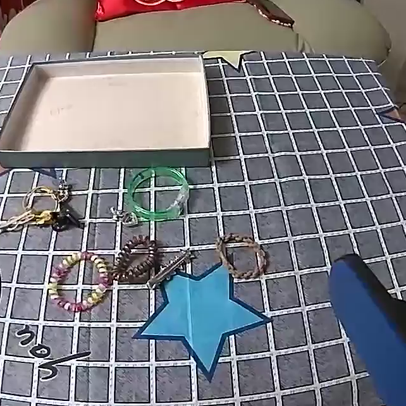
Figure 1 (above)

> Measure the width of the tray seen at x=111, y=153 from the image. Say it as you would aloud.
Thirty centimetres.
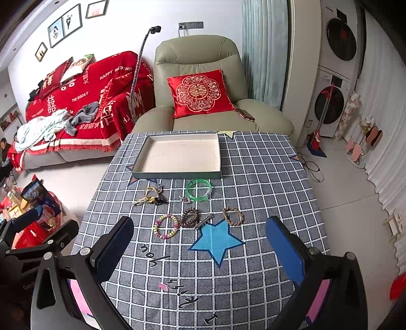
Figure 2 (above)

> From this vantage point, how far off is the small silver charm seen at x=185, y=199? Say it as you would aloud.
Forty-four centimetres.
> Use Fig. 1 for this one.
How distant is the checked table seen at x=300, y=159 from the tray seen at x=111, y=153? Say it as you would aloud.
Twenty-five centimetres.
